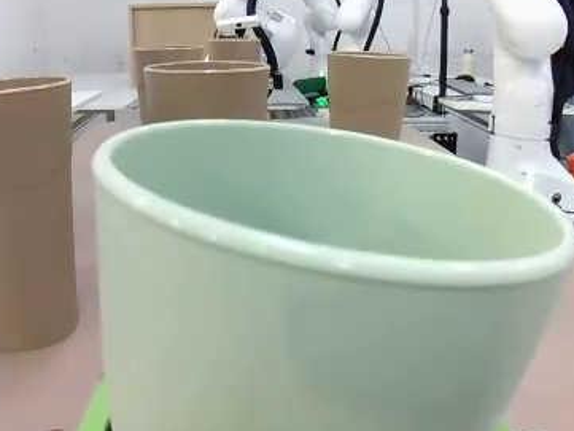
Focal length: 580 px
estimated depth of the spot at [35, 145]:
28.9 cm
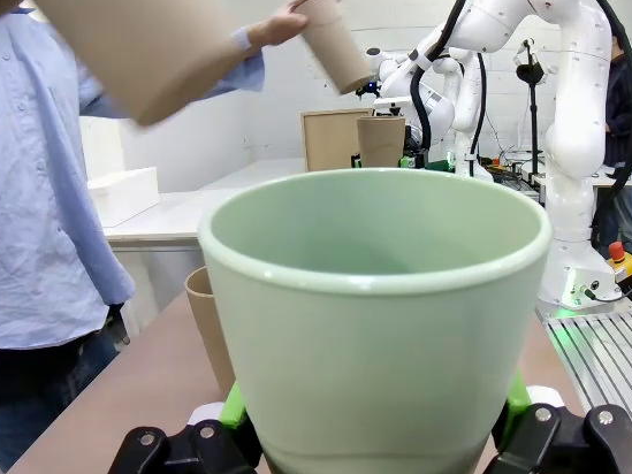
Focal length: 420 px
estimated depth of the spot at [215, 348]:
36.9 cm
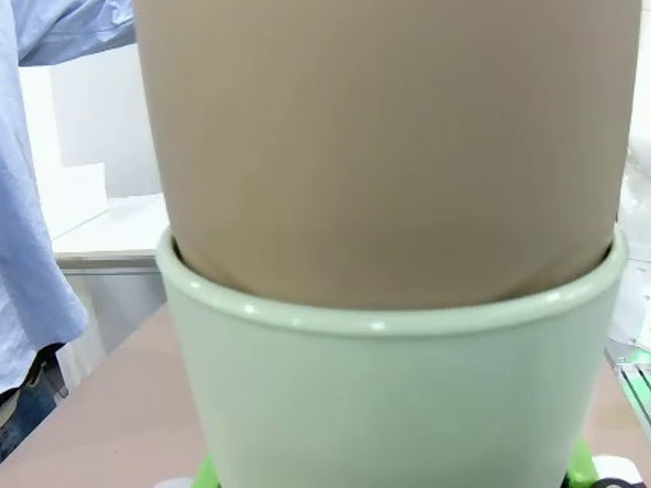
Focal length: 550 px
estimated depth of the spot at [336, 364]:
6.3 cm
